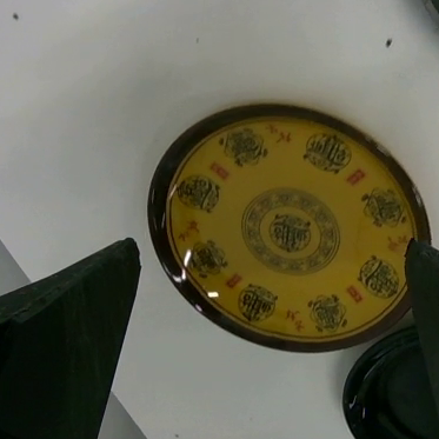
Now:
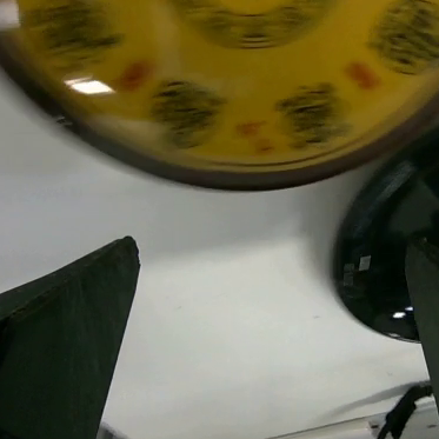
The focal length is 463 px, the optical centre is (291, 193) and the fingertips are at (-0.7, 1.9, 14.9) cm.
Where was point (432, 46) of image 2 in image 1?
[391, 284]
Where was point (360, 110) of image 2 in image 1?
[354, 312]
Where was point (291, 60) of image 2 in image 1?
[313, 281]
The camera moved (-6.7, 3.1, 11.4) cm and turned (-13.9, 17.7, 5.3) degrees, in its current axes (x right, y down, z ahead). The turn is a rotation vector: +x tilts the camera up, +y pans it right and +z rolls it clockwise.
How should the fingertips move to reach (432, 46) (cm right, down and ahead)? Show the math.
Same point in image 1: (391, 284)
Lens distortion: small
With the camera's turn undone = (391, 284) rotated by (13.9, -17.7, -5.3) degrees = (248, 166)
Shift in x = 248 - 432 = -184 px
Pixels from centre = 248 - 291 = -43 px
Depth = (focal length · move right - pixels from centre · move ahead) / shift = (463 · (-6.7) - (-43) · 11.4) / (-184) = (-3102.1 - (-490.2)) / (-184) = -2611.9 / (-184) = 14.2 cm
Right of the camera = (x - centre x) · depth / focal length = (432 - 291) · 14.2 / 463 = 4.3 cm
Down from the camera = (y - centre y) · depth / focal length = (46 - 193) · 14.2 / 463 = -4.5 cm
From the fingertips = (right, down, depth) - fingertips = (4.3, -4.5, 14.2) - (-0.7, 1.9, 14.9) = (5.0, -6.4, -0.7) cm
Would closing now pinch that exact spot? no
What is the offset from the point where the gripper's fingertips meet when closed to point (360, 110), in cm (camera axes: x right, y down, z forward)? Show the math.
Same point in image 1: (354, 312)
Lens distortion: small
With the camera's turn undone = (354, 312) rotated by (13.9, -17.7, -5.3) degrees = (215, 197)
Shift in x = 215 - 360 = -145 px
Pixels from centre = 215 - 291 = -76 px
Depth = (focal length · move right - pixels from centre · move ahead) / shift = (463 · (-6.7) - (-76) · 11.4) / (-145) = (-3102.1 - (-866.4)) / (-145) = -2235.7 / (-145) = 15.4 cm
Right of the camera = (x - centre x) · depth / focal length = (360 - 291) · 15.4 / 463 = 2.3 cm
Down from the camera = (y - centre y) · depth / focal length = (110 - 193) · 15.4 / 463 = -2.8 cm
From the fingertips = (right, down, depth) - fingertips = (2.3, -2.8, 15.4) - (-0.7, 1.9, 14.9) = (3.0, -4.7, 0.5) cm
Would closing now pinch that exact spot? no
